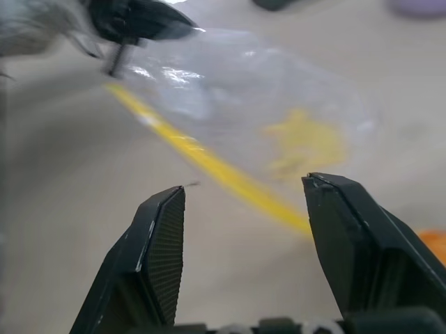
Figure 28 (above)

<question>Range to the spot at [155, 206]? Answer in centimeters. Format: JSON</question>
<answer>{"result_cm": 7.8}</answer>
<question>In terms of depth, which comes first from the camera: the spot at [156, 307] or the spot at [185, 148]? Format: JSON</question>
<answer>{"result": "spot at [156, 307]"}</answer>
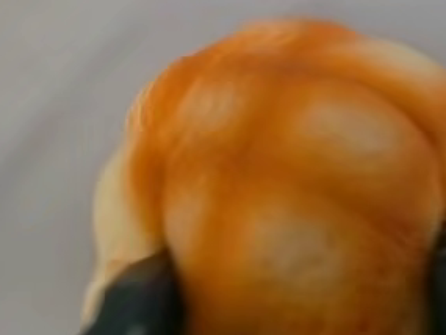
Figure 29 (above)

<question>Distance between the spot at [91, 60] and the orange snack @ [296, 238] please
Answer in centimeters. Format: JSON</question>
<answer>{"result_cm": 8.3}</answer>
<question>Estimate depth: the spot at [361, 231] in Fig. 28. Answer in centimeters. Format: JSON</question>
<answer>{"result_cm": 6.3}</answer>
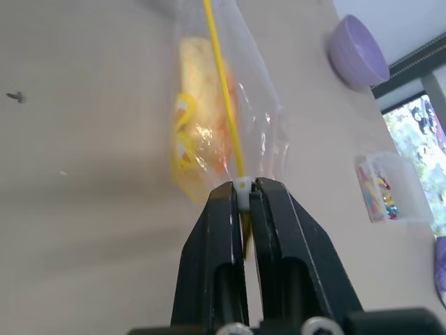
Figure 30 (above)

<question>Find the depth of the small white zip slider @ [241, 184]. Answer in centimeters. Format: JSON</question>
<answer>{"result_cm": 9.3}</answer>
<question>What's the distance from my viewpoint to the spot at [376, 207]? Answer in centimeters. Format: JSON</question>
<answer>{"result_cm": 40.7}</answer>
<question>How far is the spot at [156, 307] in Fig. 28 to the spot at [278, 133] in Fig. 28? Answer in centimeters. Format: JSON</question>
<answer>{"result_cm": 24.7}</answer>
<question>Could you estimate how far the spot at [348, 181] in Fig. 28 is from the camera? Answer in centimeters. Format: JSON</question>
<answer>{"result_cm": 7.8}</answer>
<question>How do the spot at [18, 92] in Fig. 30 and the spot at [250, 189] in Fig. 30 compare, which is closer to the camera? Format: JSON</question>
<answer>{"result": "spot at [250, 189] in Fig. 30"}</answer>
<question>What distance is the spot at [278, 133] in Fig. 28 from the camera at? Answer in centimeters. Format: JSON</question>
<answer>{"result_cm": 29.0}</answer>
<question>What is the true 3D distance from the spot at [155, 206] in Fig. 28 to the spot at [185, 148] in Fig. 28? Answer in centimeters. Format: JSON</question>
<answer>{"result_cm": 21.7}</answer>
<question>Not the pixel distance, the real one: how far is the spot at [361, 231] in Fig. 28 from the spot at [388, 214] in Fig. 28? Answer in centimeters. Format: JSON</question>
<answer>{"result_cm": 0.9}</answer>
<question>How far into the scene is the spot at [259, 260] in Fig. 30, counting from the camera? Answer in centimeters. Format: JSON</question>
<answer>{"result_cm": 6.6}</answer>
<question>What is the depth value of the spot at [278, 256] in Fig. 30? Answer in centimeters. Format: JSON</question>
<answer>{"result_cm": 6.3}</answer>
